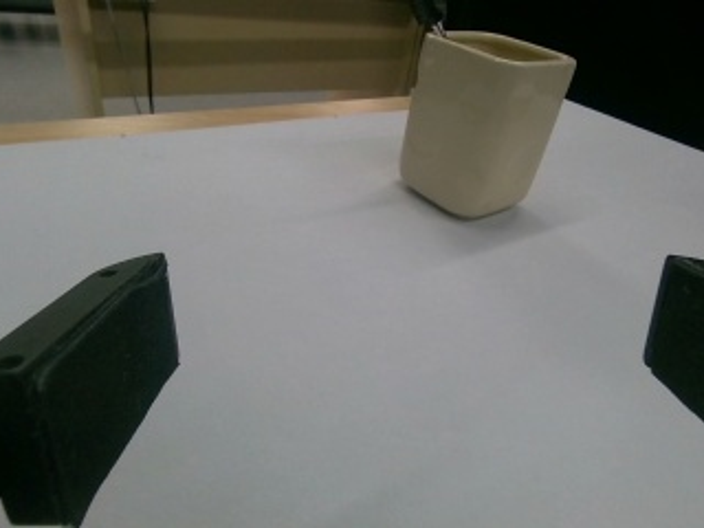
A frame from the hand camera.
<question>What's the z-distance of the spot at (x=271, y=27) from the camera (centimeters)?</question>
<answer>It's roughly 158.9 centimeters from the lens.</answer>
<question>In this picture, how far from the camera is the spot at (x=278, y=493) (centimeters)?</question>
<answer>16.4 centimeters or so.</answer>
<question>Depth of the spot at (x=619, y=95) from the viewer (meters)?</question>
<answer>The camera is 1.181 meters from the spot at (x=619, y=95).</answer>
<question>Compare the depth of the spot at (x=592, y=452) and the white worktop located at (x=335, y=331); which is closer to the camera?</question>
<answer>The spot at (x=592, y=452), I think.</answer>
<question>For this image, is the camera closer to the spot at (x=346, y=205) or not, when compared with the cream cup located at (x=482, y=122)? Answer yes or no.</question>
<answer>no</answer>
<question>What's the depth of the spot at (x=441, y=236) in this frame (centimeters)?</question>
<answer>31.8 centimeters or so.</answer>
